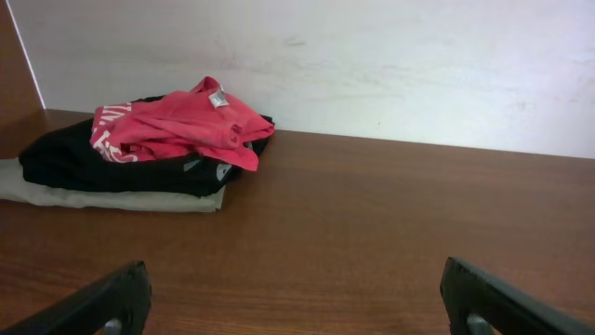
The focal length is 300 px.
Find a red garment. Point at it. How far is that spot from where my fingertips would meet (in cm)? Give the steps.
Where the fingertips would meet: at (295, 275), depth ~ 9.5 cm
Red garment: at (165, 128), depth ~ 39.8 cm
Forward = object depth - fingertip depth = 39.8 - 9.5 = 30.3 cm
Right of the fingertips ~ -17.4 cm
Down from the fingertips ~ -8.7 cm
Distance = sqrt(forward**2 + right**2 + down**2) = sqrt(30.3**2 + (-17.4)**2 + (-8.7)**2) = 36.0 cm
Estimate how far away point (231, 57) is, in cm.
57.1
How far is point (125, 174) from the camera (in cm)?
36.3
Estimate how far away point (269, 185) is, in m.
0.454
